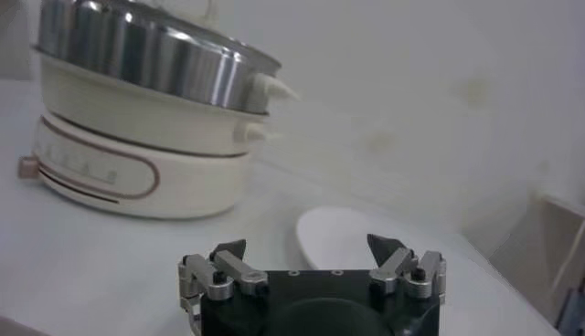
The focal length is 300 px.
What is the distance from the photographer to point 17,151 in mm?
420

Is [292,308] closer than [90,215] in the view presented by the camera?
Yes

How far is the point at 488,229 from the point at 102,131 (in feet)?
2.790

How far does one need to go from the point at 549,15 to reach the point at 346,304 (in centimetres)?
86.0

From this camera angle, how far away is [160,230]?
13.73 inches

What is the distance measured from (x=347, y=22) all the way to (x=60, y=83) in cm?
60.4

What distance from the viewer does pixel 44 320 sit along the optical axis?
0.205 metres

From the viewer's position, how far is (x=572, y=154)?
0.711 metres

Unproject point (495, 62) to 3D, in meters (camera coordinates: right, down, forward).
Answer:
(0.466, -0.258, 0.691)

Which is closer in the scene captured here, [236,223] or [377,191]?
[236,223]

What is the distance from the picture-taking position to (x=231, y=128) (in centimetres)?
36.7

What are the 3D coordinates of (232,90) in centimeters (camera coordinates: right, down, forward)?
(-7.2, -9.5, 34.7)

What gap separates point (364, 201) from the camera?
767 millimetres

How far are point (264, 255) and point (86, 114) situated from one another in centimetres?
24.7

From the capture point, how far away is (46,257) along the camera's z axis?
0.257 m

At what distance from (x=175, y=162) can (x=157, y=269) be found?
0.379 ft

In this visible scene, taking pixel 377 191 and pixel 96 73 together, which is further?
pixel 377 191

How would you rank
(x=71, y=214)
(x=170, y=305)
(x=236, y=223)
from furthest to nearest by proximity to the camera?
(x=236, y=223) → (x=71, y=214) → (x=170, y=305)

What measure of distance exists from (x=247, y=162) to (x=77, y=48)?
0.785ft

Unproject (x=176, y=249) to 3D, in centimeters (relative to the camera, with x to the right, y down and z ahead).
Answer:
(-12.8, 8.2, 32.5)

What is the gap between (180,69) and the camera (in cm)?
30.1

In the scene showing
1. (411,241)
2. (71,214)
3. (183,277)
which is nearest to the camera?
(183,277)

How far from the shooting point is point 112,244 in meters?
0.299
